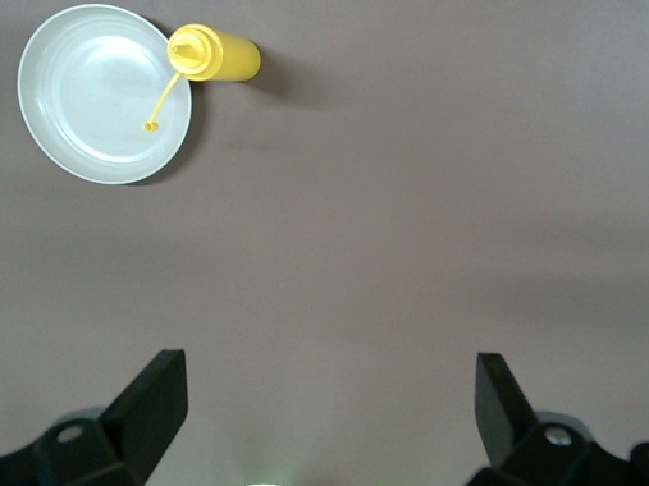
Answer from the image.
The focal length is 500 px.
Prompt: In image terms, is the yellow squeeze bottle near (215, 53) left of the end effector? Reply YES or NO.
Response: YES

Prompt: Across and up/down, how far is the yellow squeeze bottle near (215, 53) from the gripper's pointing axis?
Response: left: 0.120 m, up: 0.142 m

